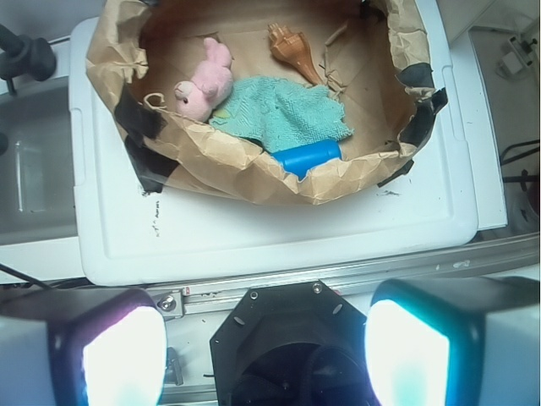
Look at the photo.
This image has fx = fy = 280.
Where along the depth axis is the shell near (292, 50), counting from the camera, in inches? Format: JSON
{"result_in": 11.1}
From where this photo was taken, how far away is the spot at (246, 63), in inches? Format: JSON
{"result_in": 11.8}
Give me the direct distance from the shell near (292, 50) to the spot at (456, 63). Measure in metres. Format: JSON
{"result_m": 0.193}
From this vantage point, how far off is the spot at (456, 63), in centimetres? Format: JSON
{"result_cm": 29.9}
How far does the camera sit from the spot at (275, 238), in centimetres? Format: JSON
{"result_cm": 29.0}
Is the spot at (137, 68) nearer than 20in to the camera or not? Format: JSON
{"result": true}
